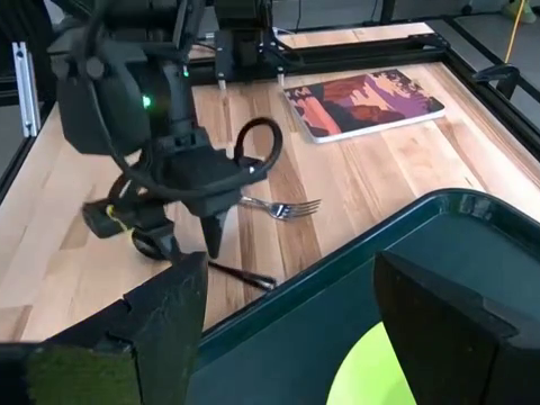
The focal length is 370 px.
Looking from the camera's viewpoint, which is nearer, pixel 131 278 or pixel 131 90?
pixel 131 90

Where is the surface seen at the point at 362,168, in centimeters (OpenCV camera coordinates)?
(12.6, -4.7, 50.4)

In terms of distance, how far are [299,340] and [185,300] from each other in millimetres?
284

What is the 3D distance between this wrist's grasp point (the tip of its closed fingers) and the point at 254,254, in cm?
30.5

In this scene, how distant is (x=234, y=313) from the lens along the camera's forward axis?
0.34 meters

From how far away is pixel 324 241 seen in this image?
1.379 feet

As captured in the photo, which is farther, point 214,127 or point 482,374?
point 214,127

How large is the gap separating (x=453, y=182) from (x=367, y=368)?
0.28 m

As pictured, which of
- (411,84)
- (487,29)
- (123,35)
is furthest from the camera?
(487,29)

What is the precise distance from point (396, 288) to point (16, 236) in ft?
1.62

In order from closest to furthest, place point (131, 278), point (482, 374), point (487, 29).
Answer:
point (482, 374) → point (131, 278) → point (487, 29)

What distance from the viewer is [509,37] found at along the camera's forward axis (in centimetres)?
272.4

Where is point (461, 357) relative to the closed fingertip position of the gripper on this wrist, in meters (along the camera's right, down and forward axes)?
(0.028, 0.009, -0.041)

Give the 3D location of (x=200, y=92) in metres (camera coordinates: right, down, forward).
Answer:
(-0.126, -0.200, 0.665)

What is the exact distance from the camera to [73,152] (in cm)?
55.7

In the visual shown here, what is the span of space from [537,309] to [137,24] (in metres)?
0.44

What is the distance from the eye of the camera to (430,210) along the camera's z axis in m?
0.43

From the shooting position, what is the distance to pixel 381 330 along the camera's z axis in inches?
12.66

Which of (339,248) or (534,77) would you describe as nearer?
(339,248)

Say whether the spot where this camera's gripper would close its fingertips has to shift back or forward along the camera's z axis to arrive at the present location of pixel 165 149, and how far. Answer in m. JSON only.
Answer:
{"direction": "forward", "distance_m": 0.206}

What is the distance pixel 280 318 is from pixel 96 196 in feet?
0.99

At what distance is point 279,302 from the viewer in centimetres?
35.1

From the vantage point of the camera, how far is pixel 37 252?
0.42m

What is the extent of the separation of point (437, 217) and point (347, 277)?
13.9 centimetres

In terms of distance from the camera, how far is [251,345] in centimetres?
33.7

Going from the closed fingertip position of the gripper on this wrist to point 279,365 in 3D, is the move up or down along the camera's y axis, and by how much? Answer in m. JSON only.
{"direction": "down", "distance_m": 0.126}

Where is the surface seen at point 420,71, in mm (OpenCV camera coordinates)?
(277, -242, 682)
